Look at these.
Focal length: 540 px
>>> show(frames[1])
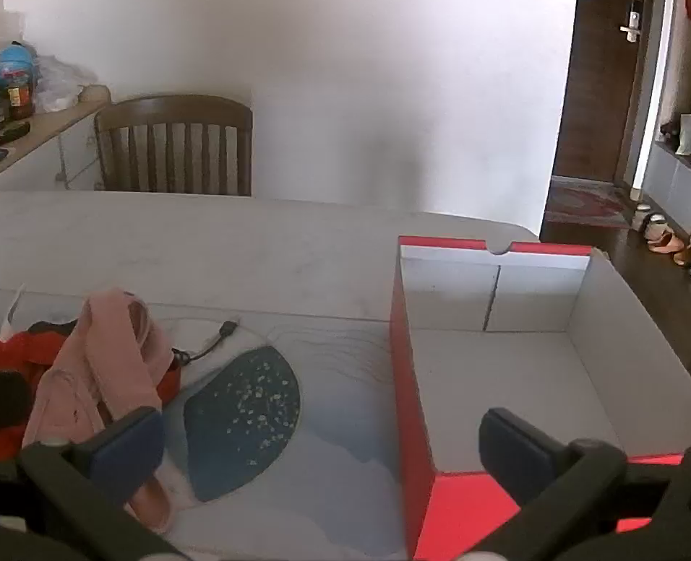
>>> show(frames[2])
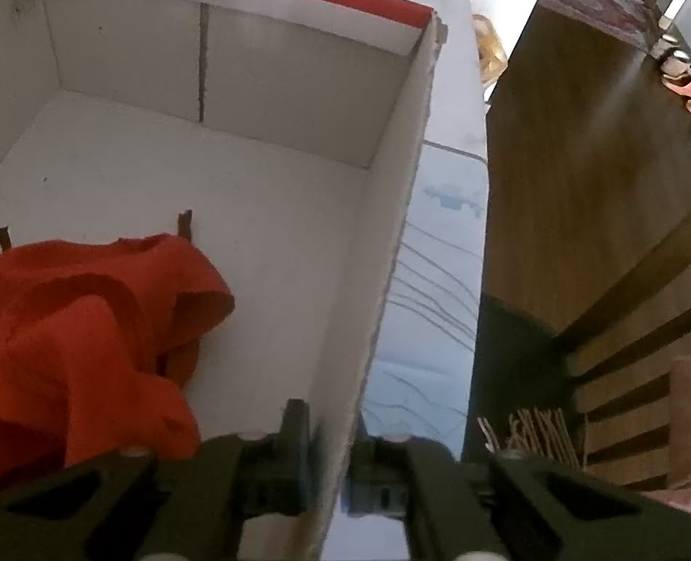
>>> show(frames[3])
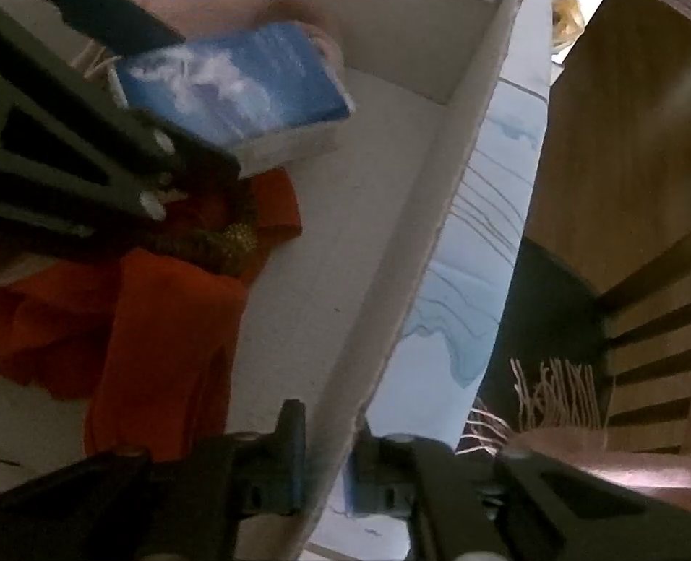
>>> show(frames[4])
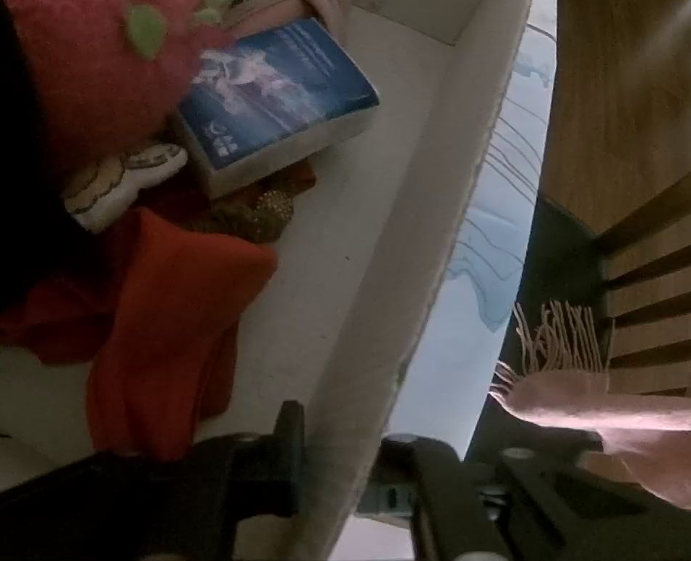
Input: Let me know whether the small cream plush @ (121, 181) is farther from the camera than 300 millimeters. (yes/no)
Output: no
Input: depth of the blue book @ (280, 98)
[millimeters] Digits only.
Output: 183
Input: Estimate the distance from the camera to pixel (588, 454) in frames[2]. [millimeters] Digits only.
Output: 557
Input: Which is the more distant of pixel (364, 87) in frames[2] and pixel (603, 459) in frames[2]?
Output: pixel (603, 459) in frames[2]
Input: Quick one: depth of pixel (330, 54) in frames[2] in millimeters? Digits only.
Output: 229
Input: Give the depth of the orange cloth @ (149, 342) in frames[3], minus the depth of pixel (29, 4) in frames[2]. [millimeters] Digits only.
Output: -64
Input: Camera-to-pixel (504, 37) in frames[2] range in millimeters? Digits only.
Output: 1214
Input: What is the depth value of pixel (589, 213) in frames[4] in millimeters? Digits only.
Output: 1170
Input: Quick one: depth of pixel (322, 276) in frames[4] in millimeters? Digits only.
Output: 220
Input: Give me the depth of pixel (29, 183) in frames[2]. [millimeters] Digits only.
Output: 246
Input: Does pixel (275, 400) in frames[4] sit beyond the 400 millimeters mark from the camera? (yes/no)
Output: no
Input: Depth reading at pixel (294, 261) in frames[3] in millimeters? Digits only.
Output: 246
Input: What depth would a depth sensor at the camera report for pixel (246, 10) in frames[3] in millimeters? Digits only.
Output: 219
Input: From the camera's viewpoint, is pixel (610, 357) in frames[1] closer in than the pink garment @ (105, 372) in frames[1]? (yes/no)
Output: no
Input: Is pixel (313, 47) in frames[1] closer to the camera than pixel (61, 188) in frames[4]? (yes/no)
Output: no
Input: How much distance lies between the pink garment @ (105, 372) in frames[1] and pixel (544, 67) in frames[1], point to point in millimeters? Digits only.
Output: 1336
